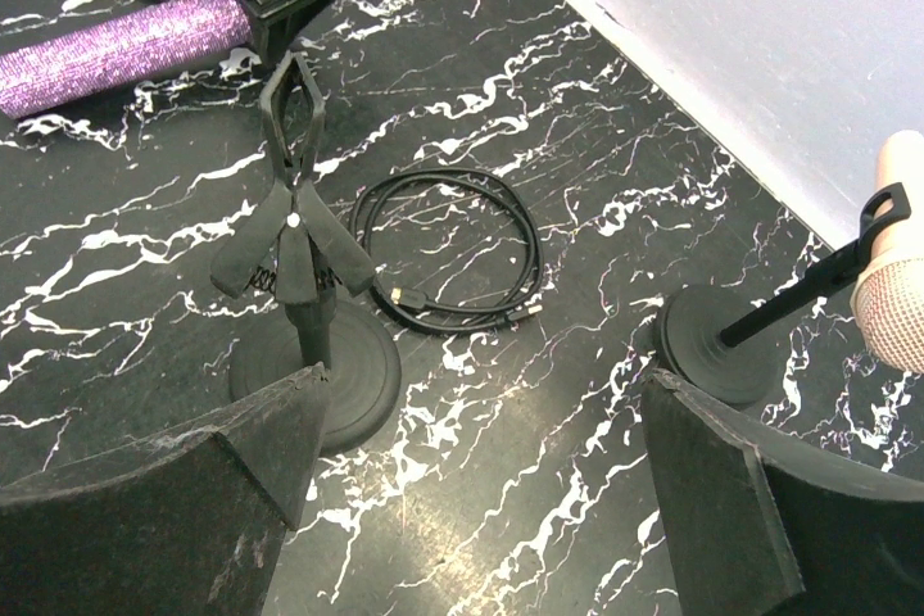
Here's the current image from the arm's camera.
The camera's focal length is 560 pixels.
Which way the cream microphone at <919, 302> moves to reach the purple glitter microphone at <118, 51>, left or right in the image: left.
Against the purple glitter microphone at <118, 51>, in depth from the camera, the cream microphone at <919, 302> is closer.
In image terms, the vertical direction the purple glitter microphone at <118, 51> must move to reach the cream microphone at <919, 302> is down.
